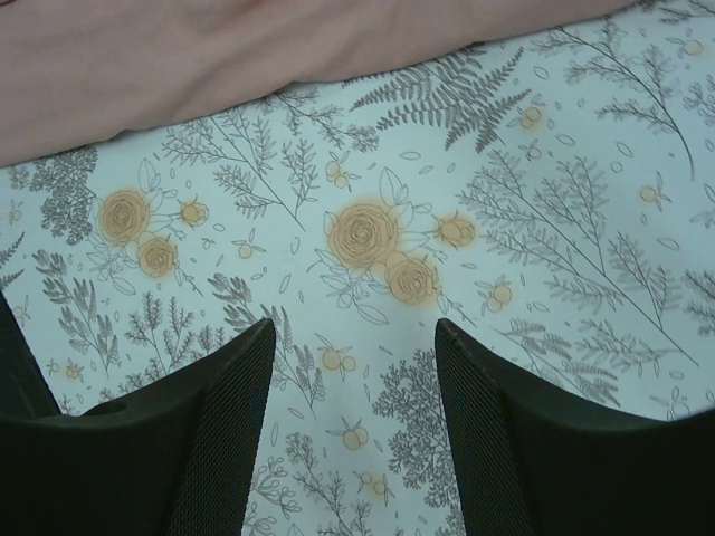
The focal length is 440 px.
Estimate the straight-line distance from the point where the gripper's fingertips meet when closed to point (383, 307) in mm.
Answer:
113

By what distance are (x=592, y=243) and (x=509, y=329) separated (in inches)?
2.62

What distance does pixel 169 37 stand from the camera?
0.317 meters

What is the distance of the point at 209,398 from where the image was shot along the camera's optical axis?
0.280ft

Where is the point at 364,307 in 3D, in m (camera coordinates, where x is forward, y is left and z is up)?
(0.263, -0.004, -0.021)

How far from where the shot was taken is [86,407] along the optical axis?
0.290m

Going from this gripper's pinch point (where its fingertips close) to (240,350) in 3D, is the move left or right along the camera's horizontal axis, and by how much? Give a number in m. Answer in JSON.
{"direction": "left", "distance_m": 0.029}

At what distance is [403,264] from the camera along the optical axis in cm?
26.2

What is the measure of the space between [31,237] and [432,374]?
30.1 centimetres

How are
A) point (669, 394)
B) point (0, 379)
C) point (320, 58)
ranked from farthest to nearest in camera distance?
point (0, 379)
point (320, 58)
point (669, 394)

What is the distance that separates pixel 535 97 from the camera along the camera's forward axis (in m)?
0.260

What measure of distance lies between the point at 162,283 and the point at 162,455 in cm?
24.8

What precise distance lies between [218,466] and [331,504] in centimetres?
18.7

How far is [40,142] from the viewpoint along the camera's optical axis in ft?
1.064

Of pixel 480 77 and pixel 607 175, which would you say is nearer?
pixel 607 175

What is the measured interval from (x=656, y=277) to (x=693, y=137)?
3.20 inches

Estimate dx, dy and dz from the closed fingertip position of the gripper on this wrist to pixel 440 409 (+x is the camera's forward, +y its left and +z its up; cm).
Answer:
(9.8, -4.8, -5.8)

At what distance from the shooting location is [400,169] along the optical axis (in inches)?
10.64

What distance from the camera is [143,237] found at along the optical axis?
299 mm

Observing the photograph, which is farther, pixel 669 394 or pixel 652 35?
pixel 652 35

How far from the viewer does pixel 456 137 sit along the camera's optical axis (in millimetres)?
266

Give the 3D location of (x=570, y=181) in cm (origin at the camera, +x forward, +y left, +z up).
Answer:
(25.0, -12.2, 5.2)

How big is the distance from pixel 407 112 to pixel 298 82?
78 mm

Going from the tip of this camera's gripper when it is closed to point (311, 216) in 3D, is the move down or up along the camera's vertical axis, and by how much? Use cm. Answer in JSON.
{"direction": "up", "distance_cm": 5.5}

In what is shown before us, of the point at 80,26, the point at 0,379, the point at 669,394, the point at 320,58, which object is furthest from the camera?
the point at 80,26

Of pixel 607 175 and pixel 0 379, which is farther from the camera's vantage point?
pixel 0 379

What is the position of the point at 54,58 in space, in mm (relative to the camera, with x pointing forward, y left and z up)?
(334, 234, 165)
